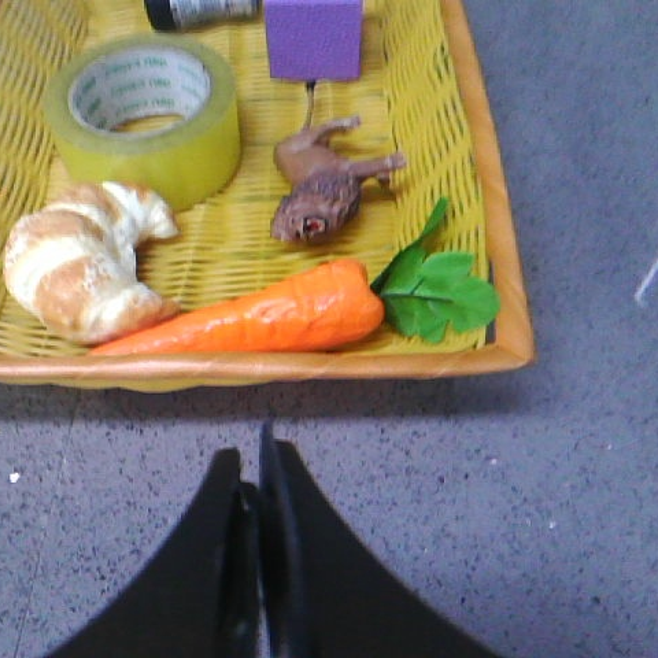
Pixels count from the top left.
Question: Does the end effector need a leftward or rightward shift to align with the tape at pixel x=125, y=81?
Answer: left

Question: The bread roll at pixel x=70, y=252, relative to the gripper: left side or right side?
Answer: left

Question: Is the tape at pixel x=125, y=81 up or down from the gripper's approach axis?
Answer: up

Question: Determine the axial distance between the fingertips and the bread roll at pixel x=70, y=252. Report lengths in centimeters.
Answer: 21 centimeters

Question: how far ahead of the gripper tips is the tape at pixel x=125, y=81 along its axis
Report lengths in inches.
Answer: 14 inches

